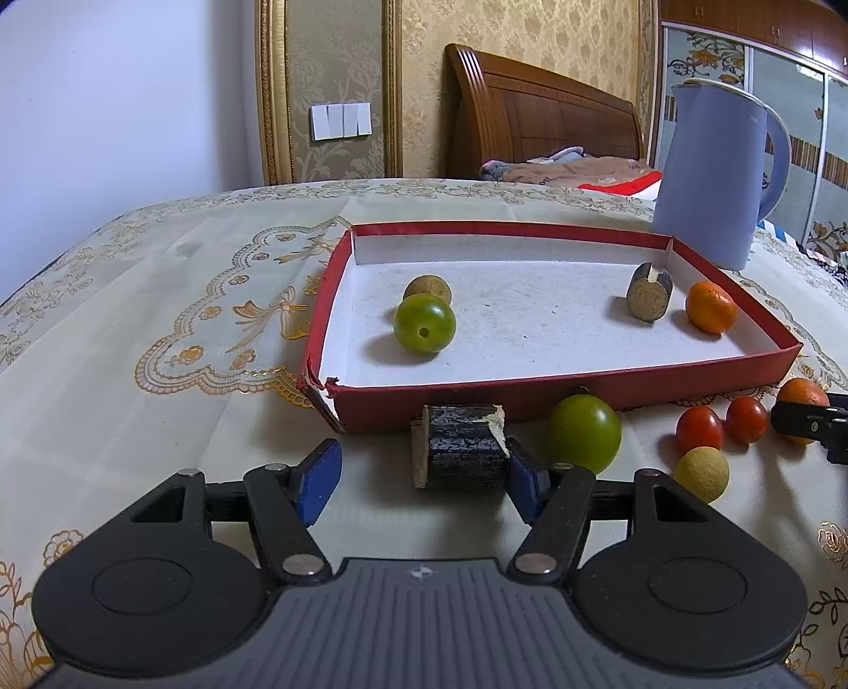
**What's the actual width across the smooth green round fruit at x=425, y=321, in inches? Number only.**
1.3

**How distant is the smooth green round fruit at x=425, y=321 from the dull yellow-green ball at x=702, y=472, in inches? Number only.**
6.1

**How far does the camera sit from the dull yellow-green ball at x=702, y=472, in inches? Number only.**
5.2

